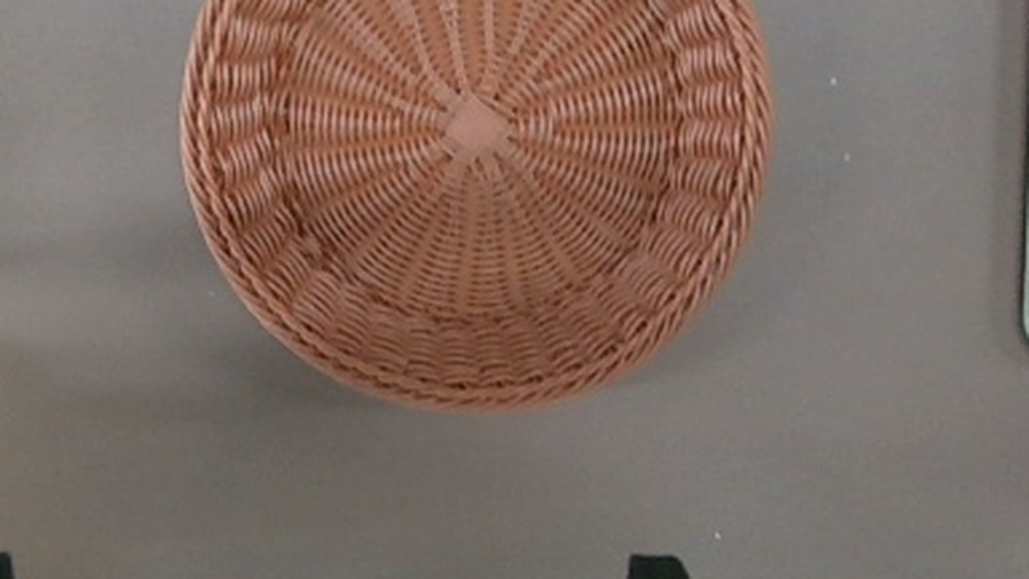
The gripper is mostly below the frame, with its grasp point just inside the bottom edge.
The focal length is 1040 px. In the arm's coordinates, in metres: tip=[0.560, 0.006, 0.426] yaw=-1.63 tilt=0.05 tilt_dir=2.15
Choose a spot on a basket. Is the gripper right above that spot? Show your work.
Basket: at (481, 71)
Where the gripper would land: (412, 185)
Gap right in the image ≈ 0.037 m
Gap up in the image ≈ 0.061 m
Image right, in the arm's axes = (cos(yaw), sin(yaw)) = (cos(-1.63), sin(-1.63)) = (-0.059, -0.998)
Image up, in the arm's axes = (-sin(yaw), cos(yaw)) = (0.998, -0.059)
Move = gap right × image right + gap up × image up = 0.037 × (-0.059, -0.998) + 0.061 × (0.998, -0.059) = (0.059, -0.041) m
Target = tip + move = (0.560, 0.006) + (0.059, -0.041) = (0.619, -0.035) m
Length of the move = √(0.059² + (-0.041)²) = 0.072 m
Lined up (within 0.02 m)? 0.072 ≥ 0.02, so no
